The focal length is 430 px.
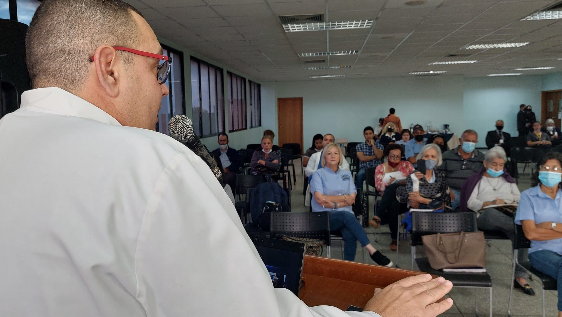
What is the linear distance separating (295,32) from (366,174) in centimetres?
274

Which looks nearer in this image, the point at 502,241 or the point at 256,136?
the point at 502,241

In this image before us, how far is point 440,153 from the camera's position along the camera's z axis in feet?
17.9

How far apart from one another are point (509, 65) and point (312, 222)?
42.1ft

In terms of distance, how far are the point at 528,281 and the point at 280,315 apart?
435 cm

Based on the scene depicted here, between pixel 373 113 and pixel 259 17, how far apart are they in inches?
493

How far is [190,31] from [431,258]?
17.4ft

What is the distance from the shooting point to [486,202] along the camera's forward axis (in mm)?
4545

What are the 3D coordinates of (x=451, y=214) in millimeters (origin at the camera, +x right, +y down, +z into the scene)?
(1427, 471, 3658)

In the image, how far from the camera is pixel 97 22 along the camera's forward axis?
27.4 inches

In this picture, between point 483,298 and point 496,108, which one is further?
point 496,108

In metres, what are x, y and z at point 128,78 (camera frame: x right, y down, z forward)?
(-0.25, -0.13, 0.70)

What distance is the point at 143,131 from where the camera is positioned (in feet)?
1.84

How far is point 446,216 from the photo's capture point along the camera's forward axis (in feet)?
12.2

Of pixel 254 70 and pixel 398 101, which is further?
pixel 398 101

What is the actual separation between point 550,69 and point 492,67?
3206 millimetres

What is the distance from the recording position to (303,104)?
18319 mm

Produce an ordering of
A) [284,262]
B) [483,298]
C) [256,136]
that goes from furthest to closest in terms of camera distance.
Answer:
1. [256,136]
2. [483,298]
3. [284,262]

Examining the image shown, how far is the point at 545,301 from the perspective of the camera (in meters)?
3.68

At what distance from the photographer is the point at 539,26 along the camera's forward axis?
298 inches

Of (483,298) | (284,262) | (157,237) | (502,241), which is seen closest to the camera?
(157,237)

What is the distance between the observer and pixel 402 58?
449 inches

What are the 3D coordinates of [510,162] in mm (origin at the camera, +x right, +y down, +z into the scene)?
(3651, 69, 6977)
